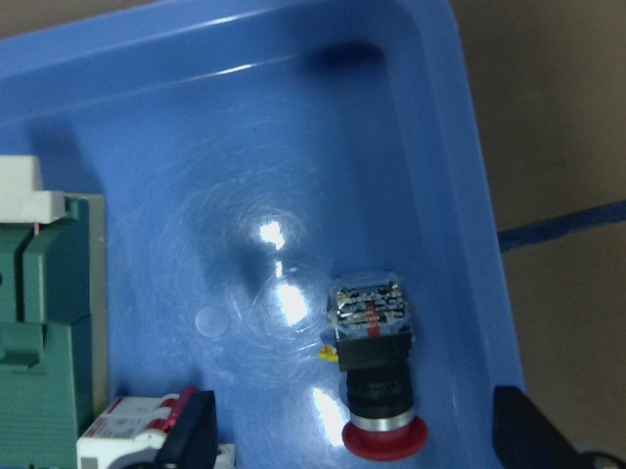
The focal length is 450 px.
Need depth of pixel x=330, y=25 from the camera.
17 centimeters.

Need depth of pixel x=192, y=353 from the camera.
20 centimeters.

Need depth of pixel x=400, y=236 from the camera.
19 centimeters.

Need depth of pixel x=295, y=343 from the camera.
20 centimeters.

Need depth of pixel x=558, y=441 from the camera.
11 centimeters.

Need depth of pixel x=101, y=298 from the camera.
19 centimeters.

